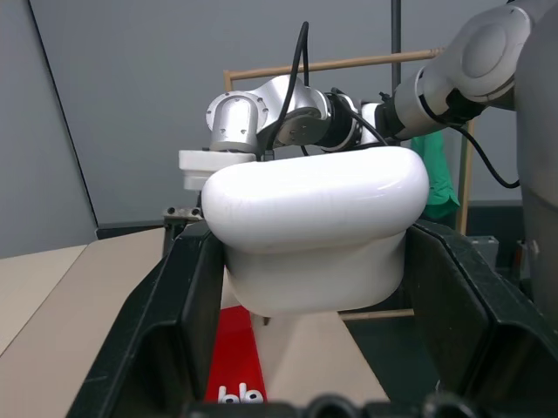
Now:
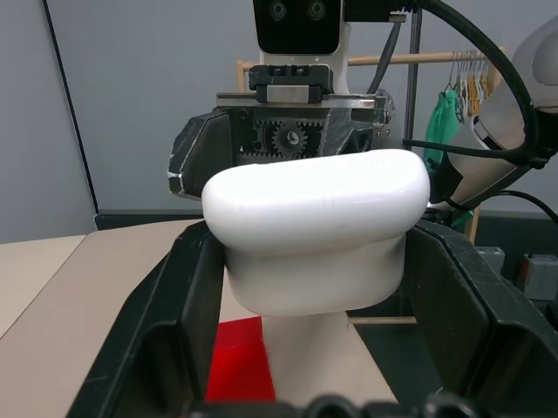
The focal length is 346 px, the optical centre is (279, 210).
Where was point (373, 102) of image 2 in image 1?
moved
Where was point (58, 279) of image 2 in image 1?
[63, 286]
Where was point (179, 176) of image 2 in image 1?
moved
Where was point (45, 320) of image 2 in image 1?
[53, 322]
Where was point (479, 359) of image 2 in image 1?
on the gripper
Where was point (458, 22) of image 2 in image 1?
moved
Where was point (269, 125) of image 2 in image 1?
moved
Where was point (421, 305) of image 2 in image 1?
on the gripper
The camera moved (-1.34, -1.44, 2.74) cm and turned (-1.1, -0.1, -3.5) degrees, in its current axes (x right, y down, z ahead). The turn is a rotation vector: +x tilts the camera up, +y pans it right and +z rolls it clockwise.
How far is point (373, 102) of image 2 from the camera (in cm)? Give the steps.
In image 1: it moved, so can't triangulate
Depth by eye ≈ 14.4 cm
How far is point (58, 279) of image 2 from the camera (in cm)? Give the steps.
In image 1: (63, 286)
Lens distortion: small
Corrected for the turn = (63, 286) rotated by (1.1, 0.1, 3.5) degrees = (61, 266)
Shift in y = 266 - 279 = -13 px
Pixels from centre = 266 - 210 = 56 px
Depth = (focal length · move down - pixels from centre · move ahead) / shift = (346 · (-1.44) - 56 · 2.74) / (-13) = (-498.24 - 153.44) / (-13) = -651.68 / (-13) = 50.1 cm
